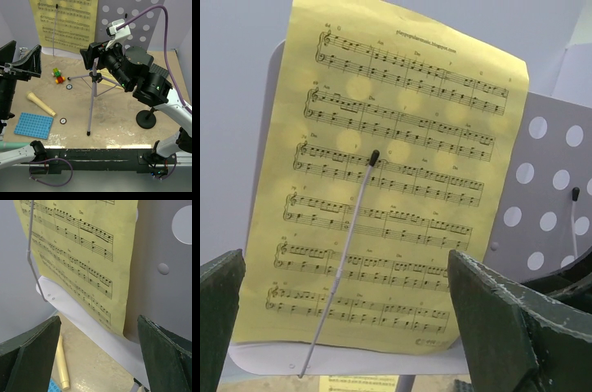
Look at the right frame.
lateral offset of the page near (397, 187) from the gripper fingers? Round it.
right: 4 cm
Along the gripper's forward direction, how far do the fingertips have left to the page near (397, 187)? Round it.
12 cm
